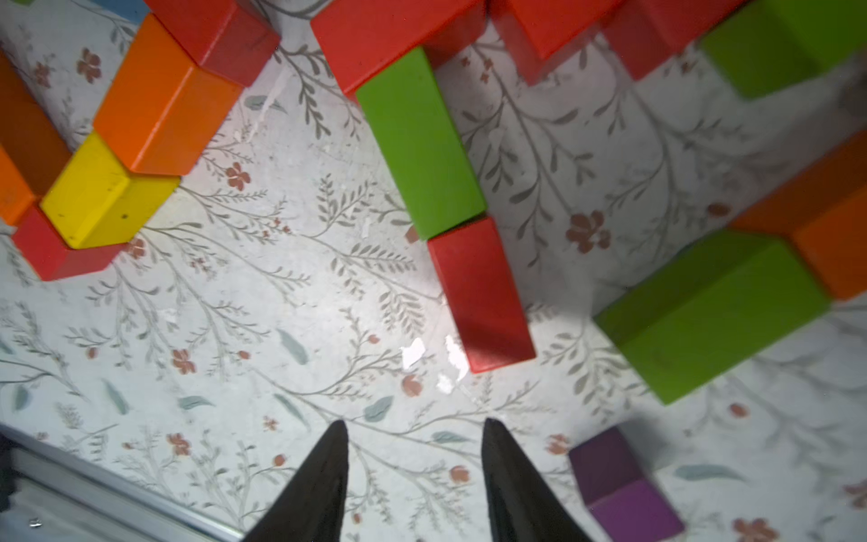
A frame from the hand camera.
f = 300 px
> Ignore everything else; how wide is the red brick @ [482, 292]? Use a full sentence.
The real-world width of the red brick @ [482, 292] is close to 1.1in.
> Looking at this photo, what's the depth of the orange block @ [163, 98]? Tell me briefly.
The camera is separated from the orange block @ [163, 98] by 5.2in.
> For my depth test, please say which of the broad red block @ [389, 37] and the yellow block @ [100, 193] is the farther object. Use a full sentence.
Of the two, the broad red block @ [389, 37] and the yellow block @ [100, 193], the farther is the yellow block.
> Between the red brick @ [482, 292] and the bare floral bench @ [235, 306], which is nearer the lens? Use a full sentence.
Checking the bare floral bench @ [235, 306] against the red brick @ [482, 292], the one with less depth is the red brick.
